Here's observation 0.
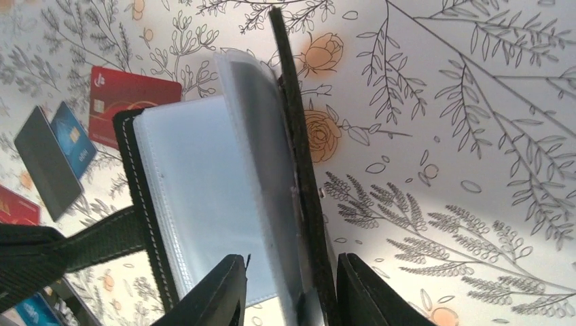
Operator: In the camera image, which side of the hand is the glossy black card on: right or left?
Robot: left
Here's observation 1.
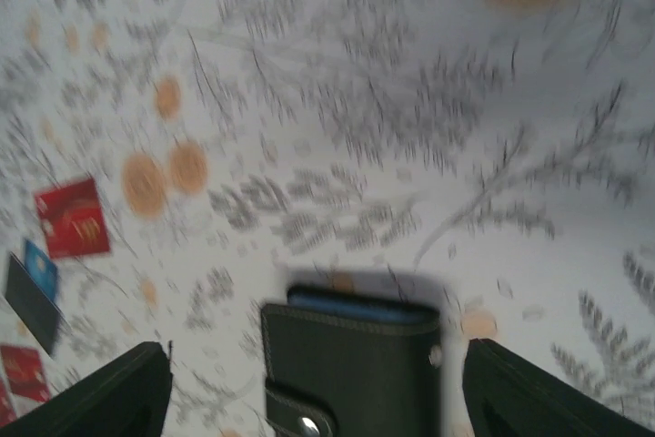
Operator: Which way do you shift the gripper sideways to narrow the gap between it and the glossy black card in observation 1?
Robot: left
